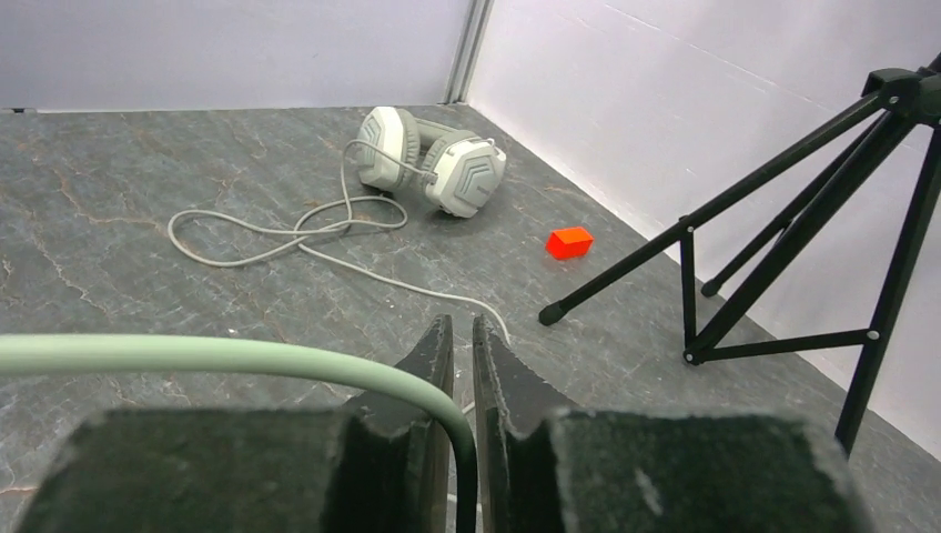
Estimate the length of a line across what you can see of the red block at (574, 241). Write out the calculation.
True size ≈ 5.8 cm
Edges: (546, 246), (593, 239)
Size in pixels = √((593 − 546)² + (246 − 239)²) = 48 px
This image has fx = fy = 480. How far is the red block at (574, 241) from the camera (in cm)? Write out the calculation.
Distance = focal length × true size / size in pixels = 480 × 5.8 / 48 = 58.0 cm
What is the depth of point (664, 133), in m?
0.66
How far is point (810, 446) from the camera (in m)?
0.03
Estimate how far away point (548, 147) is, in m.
0.81
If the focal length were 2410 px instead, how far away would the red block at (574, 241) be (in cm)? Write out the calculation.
Distance = focal length × true size / size in pixels = 2410 × 5.8 / 48 = 291.2 cm
